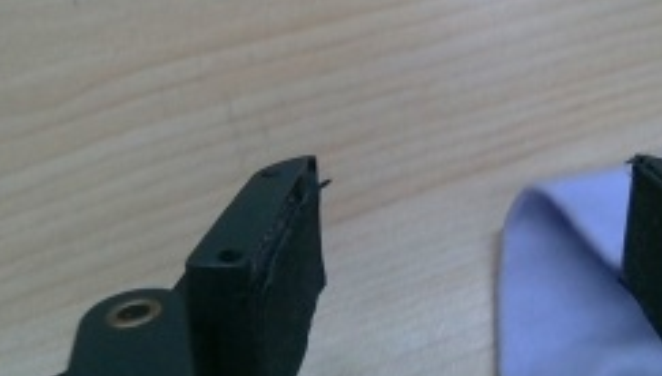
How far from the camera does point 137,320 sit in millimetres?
70

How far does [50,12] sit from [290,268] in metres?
0.17

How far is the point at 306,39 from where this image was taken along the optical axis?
0.674 feet

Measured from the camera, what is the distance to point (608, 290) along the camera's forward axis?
0.15 metres

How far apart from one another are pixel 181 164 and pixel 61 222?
1.38 inches

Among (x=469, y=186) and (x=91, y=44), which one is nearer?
(x=469, y=186)

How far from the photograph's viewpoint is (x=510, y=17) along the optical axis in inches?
8.13

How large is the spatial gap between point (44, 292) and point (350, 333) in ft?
0.26

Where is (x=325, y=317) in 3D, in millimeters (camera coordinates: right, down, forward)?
(-1, 34, 157)

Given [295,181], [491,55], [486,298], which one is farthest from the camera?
[491,55]

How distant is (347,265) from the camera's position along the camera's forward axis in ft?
0.54

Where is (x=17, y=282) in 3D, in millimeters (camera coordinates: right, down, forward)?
(-81, 24, 168)

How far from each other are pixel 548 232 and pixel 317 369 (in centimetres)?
7.0

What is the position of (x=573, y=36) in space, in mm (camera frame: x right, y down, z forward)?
(87, -54, 201)

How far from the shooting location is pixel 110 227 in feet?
0.57

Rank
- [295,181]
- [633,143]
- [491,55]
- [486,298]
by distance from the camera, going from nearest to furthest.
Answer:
1. [295,181]
2. [486,298]
3. [633,143]
4. [491,55]

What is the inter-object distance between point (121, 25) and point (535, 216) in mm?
153

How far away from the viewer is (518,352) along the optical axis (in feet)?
0.48

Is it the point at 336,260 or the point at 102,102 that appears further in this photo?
the point at 102,102

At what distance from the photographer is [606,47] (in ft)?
0.65

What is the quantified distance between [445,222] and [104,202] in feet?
0.32

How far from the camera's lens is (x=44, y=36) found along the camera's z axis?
21.1 cm

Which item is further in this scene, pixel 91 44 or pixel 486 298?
pixel 91 44
